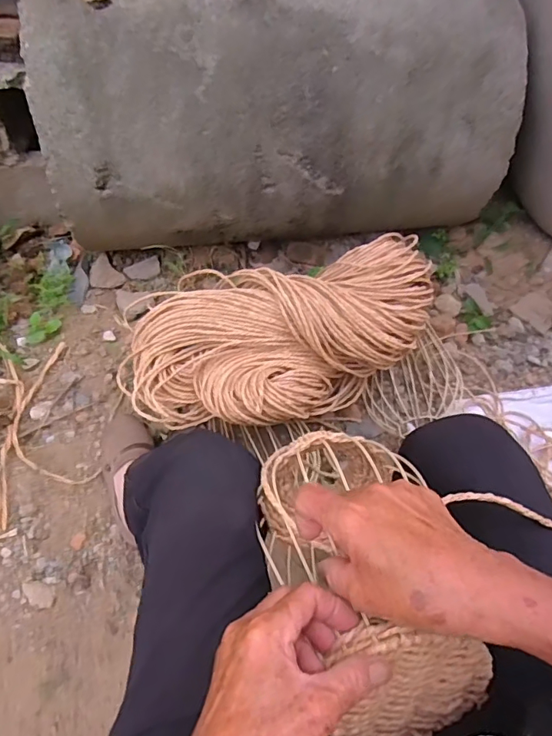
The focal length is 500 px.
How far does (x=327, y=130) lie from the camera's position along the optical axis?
0.891 m

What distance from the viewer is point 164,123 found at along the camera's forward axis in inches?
33.11

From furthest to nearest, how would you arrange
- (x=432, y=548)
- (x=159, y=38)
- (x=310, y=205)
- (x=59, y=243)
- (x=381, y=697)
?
1. (x=59, y=243)
2. (x=310, y=205)
3. (x=159, y=38)
4. (x=381, y=697)
5. (x=432, y=548)

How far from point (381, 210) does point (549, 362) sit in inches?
20.04

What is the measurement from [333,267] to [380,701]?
0.685m

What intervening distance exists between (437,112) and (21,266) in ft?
3.065

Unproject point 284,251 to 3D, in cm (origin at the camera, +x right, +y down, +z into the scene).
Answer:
(2.0, -29.0, 124.1)

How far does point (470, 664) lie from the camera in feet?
1.059

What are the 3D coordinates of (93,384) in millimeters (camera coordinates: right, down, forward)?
(-362, 33, 991)

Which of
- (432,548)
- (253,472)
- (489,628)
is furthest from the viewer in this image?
(253,472)

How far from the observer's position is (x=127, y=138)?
0.835 m

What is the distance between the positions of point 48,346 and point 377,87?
2.663 feet

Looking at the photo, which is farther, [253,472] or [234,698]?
[253,472]

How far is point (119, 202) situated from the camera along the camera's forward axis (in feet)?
3.035

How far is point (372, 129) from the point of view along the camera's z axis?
2.975 ft

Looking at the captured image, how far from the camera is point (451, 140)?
94.0 centimetres

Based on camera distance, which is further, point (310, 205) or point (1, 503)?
point (310, 205)

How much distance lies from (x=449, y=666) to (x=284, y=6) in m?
0.966

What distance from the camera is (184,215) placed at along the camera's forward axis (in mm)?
969

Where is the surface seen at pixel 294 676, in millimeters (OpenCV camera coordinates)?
(10, 167, 270)

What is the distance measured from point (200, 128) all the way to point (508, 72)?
1.849 ft

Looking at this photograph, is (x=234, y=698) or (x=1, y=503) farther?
(x=1, y=503)

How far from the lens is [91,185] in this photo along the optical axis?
0.878 metres
